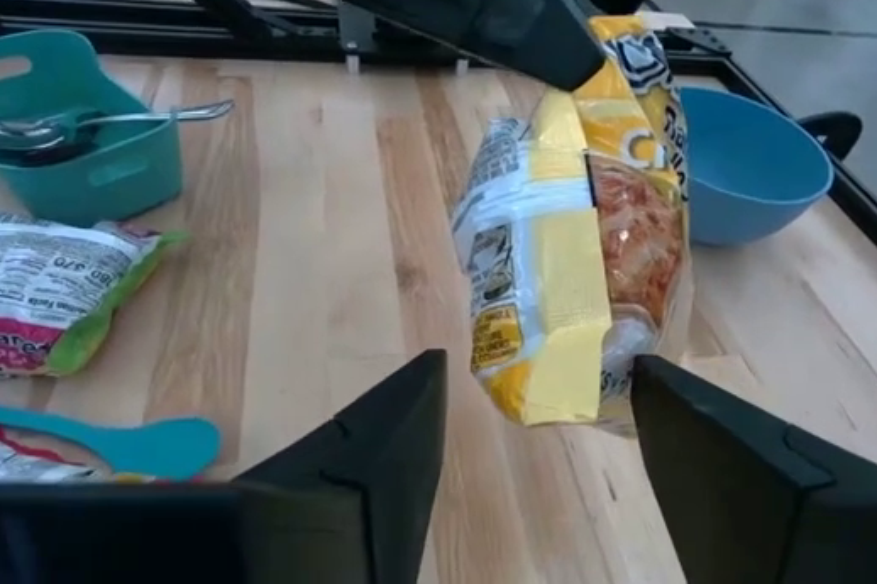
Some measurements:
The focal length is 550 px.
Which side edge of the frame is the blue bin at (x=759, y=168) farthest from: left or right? left
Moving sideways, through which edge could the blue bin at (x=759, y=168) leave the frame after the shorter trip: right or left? right
